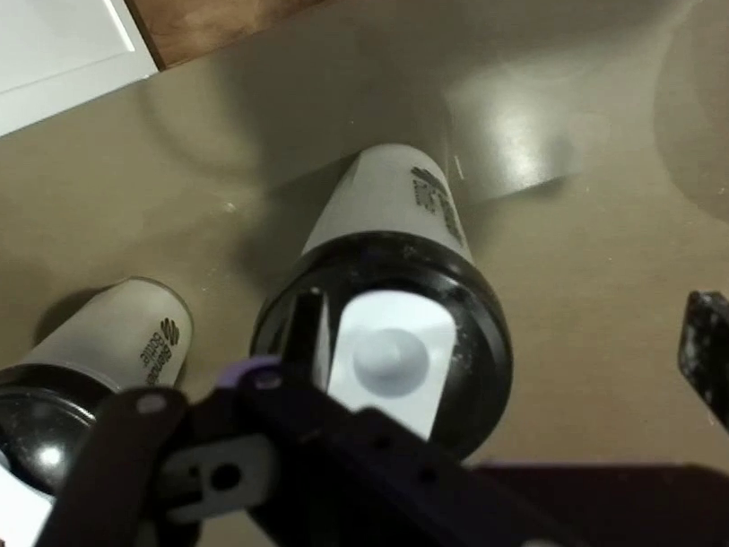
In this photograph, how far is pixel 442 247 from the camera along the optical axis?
236 mm

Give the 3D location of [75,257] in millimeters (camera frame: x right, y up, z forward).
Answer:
(-190, 11, 441)

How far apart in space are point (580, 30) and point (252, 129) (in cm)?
19.7

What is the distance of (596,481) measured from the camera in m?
0.094

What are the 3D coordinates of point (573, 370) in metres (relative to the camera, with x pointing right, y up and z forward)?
(0.147, -0.068, 0.459)

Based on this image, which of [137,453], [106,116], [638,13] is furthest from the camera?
[106,116]

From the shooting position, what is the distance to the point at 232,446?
0.114 metres

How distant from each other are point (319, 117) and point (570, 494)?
328mm

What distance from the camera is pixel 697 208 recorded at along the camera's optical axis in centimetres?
40.2

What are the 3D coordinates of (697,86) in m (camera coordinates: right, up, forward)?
(0.191, 0.108, 0.369)

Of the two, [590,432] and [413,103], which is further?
[590,432]

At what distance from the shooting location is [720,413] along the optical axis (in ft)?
0.470

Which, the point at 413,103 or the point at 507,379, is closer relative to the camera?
the point at 507,379

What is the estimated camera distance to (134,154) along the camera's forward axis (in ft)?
1.338

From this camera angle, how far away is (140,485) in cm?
9.2

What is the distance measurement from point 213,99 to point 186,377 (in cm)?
20.2

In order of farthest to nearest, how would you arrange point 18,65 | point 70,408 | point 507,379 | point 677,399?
point 18,65 → point 677,399 → point 70,408 → point 507,379

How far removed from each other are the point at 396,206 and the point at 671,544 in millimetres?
202

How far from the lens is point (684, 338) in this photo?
16.2 centimetres

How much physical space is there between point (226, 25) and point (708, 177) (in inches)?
44.34

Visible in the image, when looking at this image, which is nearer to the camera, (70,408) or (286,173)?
(70,408)

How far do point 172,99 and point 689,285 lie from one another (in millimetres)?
347

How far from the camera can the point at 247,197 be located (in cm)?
41.5
